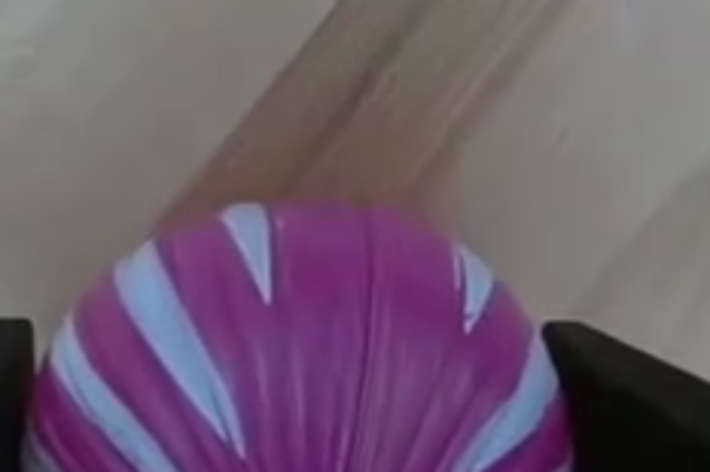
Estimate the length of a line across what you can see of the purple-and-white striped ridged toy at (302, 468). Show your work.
Physical size ≈ 4.9 cm
Endpoints: (25, 468), (568, 468)
Size in the image = 568 - 25 = 543 px
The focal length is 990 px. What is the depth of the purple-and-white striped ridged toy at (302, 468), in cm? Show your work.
Depth = focal length * physical size / size in the image = 990 * 4.9 / 543 = 8.9 cm
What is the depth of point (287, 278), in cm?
8.7
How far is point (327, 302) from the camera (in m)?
0.086
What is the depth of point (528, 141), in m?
0.114
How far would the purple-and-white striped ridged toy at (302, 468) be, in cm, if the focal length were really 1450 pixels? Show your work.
Depth = focal length * physical size / size in the image = 1450 * 4.9 / 543 = 13.1 cm
